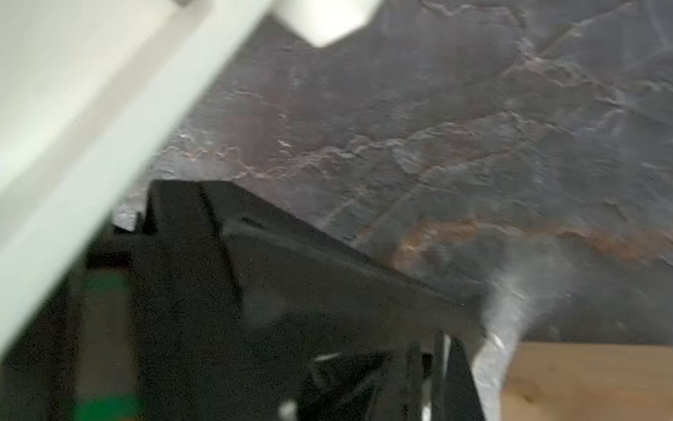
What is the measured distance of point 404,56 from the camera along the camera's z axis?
0.490ft

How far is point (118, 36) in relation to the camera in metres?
0.065

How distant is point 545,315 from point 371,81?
0.281 ft

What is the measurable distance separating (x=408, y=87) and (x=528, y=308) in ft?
0.237

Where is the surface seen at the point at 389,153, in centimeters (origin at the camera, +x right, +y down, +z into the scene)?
(1.8, -1.8, 15.4)

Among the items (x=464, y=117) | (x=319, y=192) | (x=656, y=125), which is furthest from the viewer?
(x=319, y=192)

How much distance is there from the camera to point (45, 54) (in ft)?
0.212

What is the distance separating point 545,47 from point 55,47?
4.68 inches

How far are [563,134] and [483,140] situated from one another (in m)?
0.023

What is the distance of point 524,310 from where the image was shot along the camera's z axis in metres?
0.138

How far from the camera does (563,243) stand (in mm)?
131

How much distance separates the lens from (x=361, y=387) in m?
0.129

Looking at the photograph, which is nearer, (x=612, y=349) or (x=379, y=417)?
(x=379, y=417)

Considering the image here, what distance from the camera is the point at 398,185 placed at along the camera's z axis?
0.154m

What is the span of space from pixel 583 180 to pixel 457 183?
3.7 centimetres

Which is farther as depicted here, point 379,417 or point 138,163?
point 379,417

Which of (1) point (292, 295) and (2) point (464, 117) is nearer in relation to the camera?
(1) point (292, 295)

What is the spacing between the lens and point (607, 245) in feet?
0.413

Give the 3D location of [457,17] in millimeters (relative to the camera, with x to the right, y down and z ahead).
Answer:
(38, -57, 140)

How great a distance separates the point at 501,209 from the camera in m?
0.139

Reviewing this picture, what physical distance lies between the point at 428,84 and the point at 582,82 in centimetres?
4.7

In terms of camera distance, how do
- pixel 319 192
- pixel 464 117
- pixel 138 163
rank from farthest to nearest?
pixel 319 192 > pixel 464 117 > pixel 138 163

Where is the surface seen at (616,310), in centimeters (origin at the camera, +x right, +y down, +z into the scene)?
(7.7, 2.6, 12.6)
